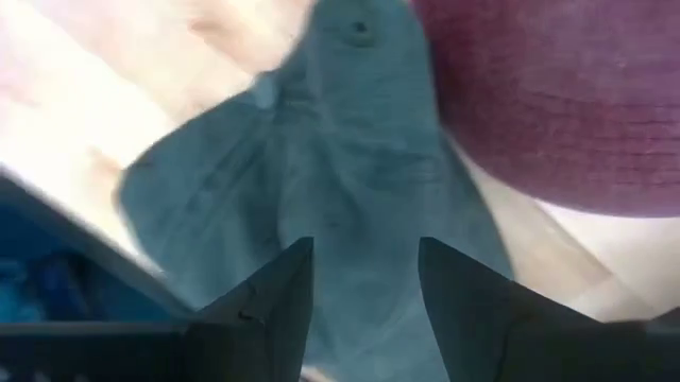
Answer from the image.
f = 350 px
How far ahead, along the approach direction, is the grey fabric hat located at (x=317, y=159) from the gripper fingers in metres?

0.051 metres

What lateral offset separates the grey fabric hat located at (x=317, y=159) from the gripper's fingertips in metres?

left: 0.020 metres

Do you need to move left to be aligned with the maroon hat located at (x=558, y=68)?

no

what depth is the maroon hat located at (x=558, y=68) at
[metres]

0.104 metres

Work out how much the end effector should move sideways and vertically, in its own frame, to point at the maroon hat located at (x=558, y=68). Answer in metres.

right: 0.056 metres and up: 0.055 metres

